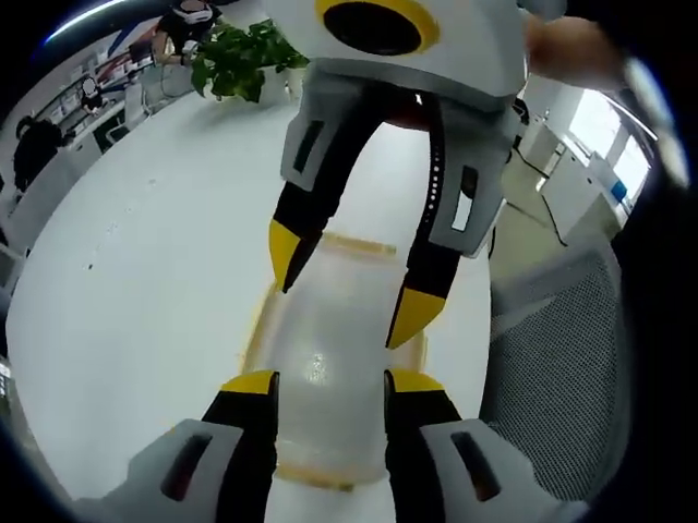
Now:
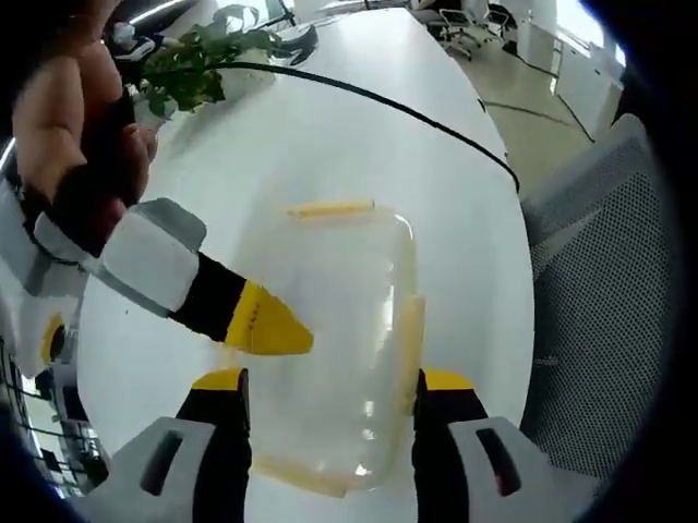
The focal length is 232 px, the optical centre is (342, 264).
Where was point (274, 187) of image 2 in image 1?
hidden
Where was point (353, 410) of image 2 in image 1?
[333, 419]
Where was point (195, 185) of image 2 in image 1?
[207, 167]
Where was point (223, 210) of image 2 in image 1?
[233, 203]
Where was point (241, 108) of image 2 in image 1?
[271, 114]
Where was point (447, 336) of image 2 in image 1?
[422, 367]
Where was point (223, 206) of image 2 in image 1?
[234, 199]
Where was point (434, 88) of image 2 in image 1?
hidden
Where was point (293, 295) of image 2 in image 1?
[294, 305]
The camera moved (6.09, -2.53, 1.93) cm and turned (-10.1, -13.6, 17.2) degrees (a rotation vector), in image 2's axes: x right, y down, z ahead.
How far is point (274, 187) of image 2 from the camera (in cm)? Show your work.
Same point in image 1: hidden, so can't triangulate
Estimated depth ≈ 28.1 cm
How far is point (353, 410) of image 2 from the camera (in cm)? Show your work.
Same point in image 1: (333, 419)
Lens distortion: too large to triangulate
Estimated depth ≈ 16.6 cm
